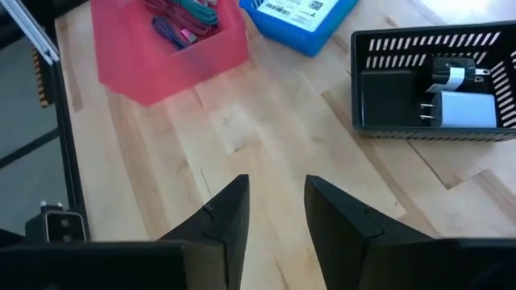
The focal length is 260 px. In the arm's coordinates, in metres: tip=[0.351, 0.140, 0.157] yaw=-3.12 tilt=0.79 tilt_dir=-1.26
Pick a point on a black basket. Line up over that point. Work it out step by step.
Black basket: at (436, 44)
Spot straight below the gripper: (314, 223)
Gap right in the image: about 0.137 m
Gap up in the image: about 0.167 m
Image right, in the arm's axes = (cos(yaw), sin(yaw)) = (cos(-3.12), sin(-3.12)) = (-1.000, -0.022)
Image up, in the arm's axes = (-sin(yaw), cos(yaw)) = (0.022, -1.000)
Move = gap right * image right + gap up * image up = 0.137 * (-1.000, -0.022) + 0.167 * (0.022, -1.000) = (-0.133, -0.170) m
Goal = tip + move = (0.351, 0.140) + (-0.133, -0.170) = (0.218, -0.030) m
Distance to move = sqrt((-0.133)^2 + (-0.170)^2) = 0.216 m
Lined up before moving (within 0.02 m)? 0.216 >= 0.02, so no
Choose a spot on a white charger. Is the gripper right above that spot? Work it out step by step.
White charger: at (467, 109)
Spot straight below the gripper: (314, 223)
Gap right in the image: about 0.148 m
Gap up in the image: about 0.096 m
Image right, in the arm's axes = (cos(yaw), sin(yaw)) = (cos(-3.12), sin(-3.12)) = (-1.000, -0.022)
Image up, in the arm's axes = (-sin(yaw), cos(yaw)) = (0.022, -1.000)
Move = gap right * image right + gap up * image up = 0.148 * (-1.000, -0.022) + 0.096 * (0.022, -1.000) = (-0.146, -0.099) m
Goal = tip + move = (0.351, 0.140) + (-0.146, -0.099) = (0.205, 0.041) m
Distance to move = sqrt((-0.146)^2 + (-0.099)^2) = 0.176 m
Lined up (within 0.02 m)? 0.176 >= 0.02, so no
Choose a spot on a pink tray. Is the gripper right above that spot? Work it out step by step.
Pink tray: at (138, 56)
Spot straight below the gripper: (314, 223)
Gap right in the image: about -0.247 m
Gap up in the image: about 0.252 m
Image right, in the arm's axes = (cos(yaw), sin(yaw)) = (cos(-3.12), sin(-3.12)) = (-1.000, -0.022)
Image up, in the arm's axes = (-sin(yaw), cos(yaw)) = (0.022, -1.000)
Move = gap right * image right + gap up * image up = -0.247 * (-1.000, -0.022) + 0.252 * (0.022, -1.000) = (0.253, -0.247) m
Goal = tip + move = (0.351, 0.140) + (0.253, -0.247) = (0.604, -0.107) m
Distance to move = sqrt(0.253^2 + (-0.247)^2) = 0.354 m
Lined up (within 0.02 m)? 0.354 >= 0.02, so no
